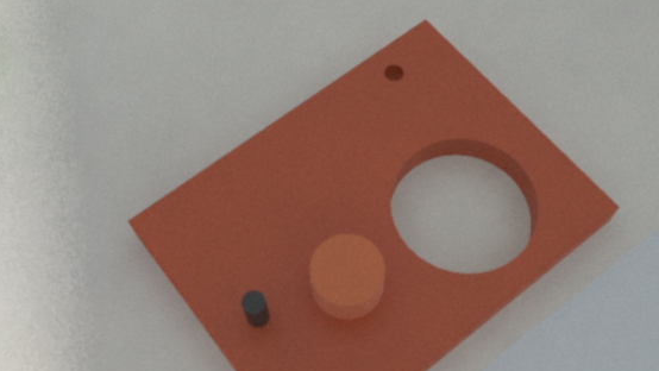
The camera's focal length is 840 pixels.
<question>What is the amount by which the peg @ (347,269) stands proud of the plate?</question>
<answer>~1.3 cm</answer>
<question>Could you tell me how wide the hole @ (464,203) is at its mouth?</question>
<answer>~4.5 cm</answer>
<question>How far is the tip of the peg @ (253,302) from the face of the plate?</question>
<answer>~1.4 cm</answer>
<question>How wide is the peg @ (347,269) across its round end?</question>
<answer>~2.1 cm</answer>
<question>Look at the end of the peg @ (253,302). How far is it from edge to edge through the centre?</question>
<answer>~0.7 cm</answer>
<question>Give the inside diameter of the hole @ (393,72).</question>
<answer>~0.6 cm</answer>
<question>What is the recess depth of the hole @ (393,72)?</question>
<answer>~0.5 cm</answer>
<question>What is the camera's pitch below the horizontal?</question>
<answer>~65 deg</answer>
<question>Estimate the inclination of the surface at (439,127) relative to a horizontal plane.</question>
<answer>~0 deg</answer>
